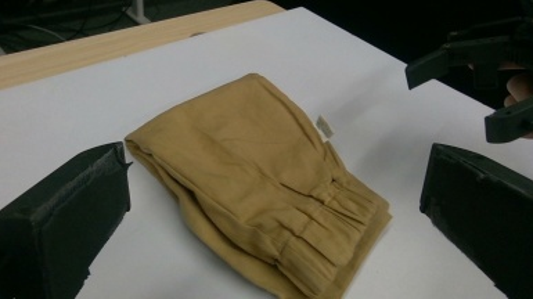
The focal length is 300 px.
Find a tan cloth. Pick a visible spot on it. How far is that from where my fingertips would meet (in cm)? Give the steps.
Where the fingertips would meet: pixel (273, 152), depth ~ 11.4 cm
Tan cloth: pixel (281, 212), depth ~ 22.3 cm
Ahead = object depth - fingertip depth = 22.3 - 11.4 = 10.9 cm
Right of the fingertips ~ 1.5 cm
Down from the fingertips ~ 5.1 cm
Total distance = sqrt(ahead**2 + right**2 + down**2) = sqrt(10.9**2 + 1.5**2 + 5.1**2) = 12.1 cm
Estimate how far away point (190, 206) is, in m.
0.233
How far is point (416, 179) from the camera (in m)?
0.333
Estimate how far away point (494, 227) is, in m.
0.066
